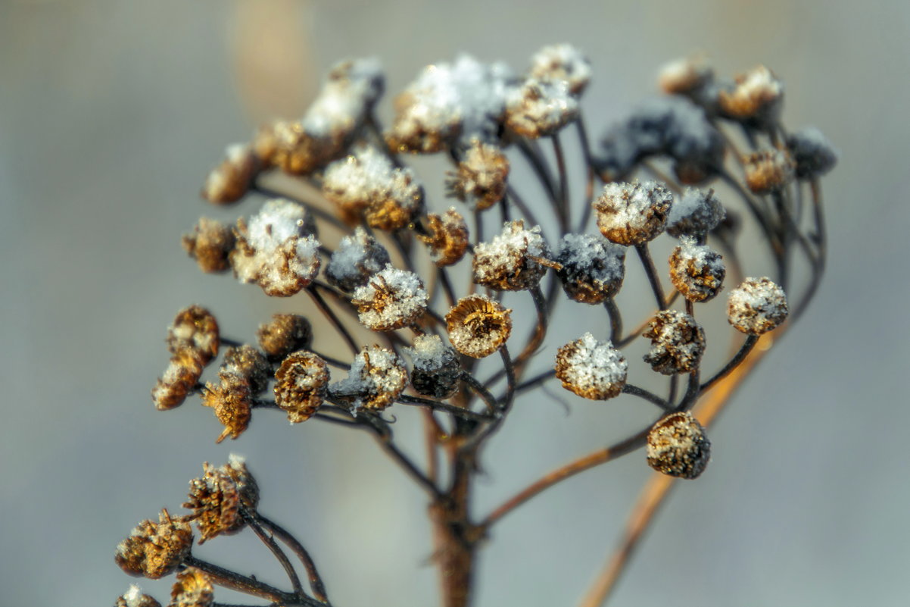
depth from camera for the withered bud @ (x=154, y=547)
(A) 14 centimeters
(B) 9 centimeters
A
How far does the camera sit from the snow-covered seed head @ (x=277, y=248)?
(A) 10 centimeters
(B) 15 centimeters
B
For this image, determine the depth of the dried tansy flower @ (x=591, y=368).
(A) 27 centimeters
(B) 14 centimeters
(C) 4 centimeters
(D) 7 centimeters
B
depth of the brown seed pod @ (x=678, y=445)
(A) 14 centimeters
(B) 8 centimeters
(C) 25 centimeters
A
